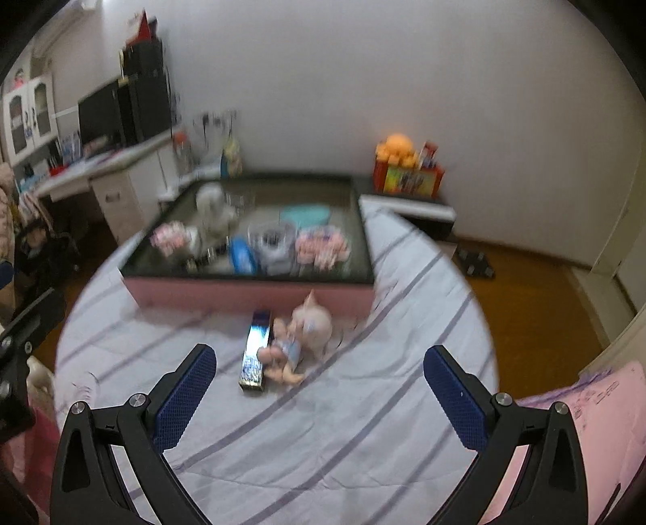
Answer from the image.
Question: dist the point at (316, 436) to the point at (259, 108)?
A: 740.6 cm B: 239.5 cm C: 421.1 cm D: 136.2 cm
Answer: D: 136.2 cm

Question: Check whether the distance from the camera to the point at (316, 436) is below 39 cm.
A: No B: Yes
Answer: B: Yes

Question: does the point at (307, 161) exceed 80 cm in distance from the camera
A: No B: Yes
Answer: B: Yes

Question: From where this photo was taken, how far away is the point at (177, 101)?
A: 97.5 cm B: 429.7 cm C: 902.0 cm D: 204.7 cm
Answer: A: 97.5 cm

